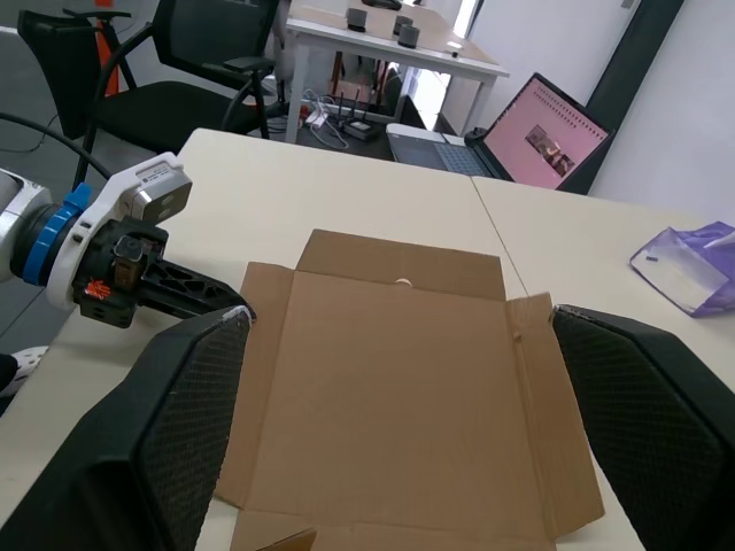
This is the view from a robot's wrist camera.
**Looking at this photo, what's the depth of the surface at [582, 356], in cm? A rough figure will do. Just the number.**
9

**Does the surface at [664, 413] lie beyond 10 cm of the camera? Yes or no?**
no

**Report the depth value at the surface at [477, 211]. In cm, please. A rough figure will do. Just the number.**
60

